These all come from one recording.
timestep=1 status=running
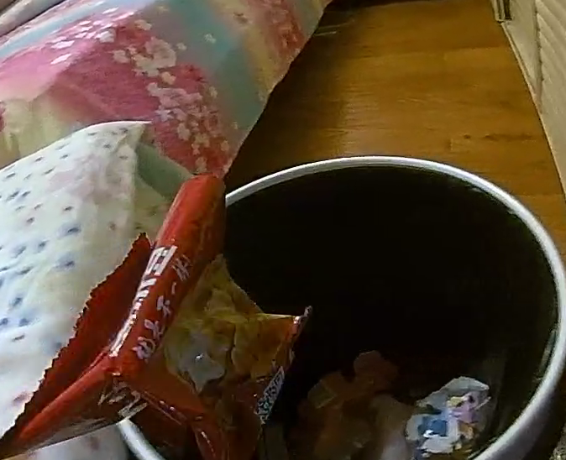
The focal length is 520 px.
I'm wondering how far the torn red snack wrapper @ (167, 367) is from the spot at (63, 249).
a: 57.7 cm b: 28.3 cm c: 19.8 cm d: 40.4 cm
c
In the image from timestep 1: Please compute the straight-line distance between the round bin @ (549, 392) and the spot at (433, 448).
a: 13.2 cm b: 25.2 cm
a
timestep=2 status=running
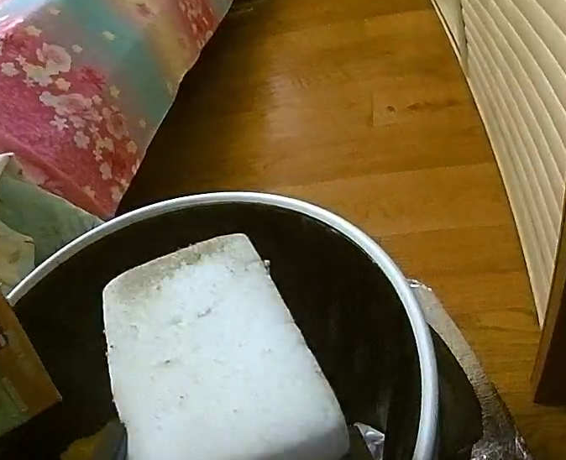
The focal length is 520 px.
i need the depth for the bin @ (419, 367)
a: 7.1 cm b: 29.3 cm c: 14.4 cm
c
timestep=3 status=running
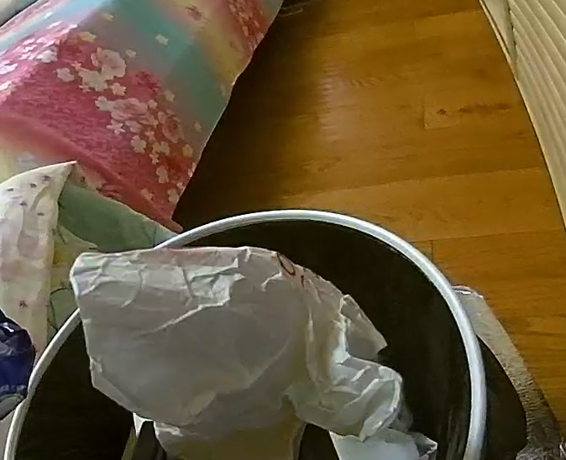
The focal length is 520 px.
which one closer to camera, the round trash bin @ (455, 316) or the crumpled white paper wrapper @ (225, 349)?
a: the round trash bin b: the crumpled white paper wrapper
b
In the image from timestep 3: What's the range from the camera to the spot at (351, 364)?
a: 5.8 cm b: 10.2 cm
b
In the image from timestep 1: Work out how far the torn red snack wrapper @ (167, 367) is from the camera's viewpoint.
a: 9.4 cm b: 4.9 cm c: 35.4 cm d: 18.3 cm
a
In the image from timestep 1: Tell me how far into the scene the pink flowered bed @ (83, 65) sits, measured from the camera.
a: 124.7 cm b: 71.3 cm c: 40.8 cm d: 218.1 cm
b
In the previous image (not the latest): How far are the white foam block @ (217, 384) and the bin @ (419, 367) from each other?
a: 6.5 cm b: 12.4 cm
a
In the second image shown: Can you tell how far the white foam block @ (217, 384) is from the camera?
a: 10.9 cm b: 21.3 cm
a
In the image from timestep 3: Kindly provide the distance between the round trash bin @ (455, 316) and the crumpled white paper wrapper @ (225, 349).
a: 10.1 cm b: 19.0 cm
a
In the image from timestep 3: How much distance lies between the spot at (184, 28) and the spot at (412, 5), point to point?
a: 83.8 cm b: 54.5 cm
a
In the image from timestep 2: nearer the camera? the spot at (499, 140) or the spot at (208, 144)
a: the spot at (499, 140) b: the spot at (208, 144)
a
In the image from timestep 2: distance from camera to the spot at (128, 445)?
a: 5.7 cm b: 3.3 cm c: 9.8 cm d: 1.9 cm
c
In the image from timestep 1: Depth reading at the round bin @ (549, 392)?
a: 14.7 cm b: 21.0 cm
a
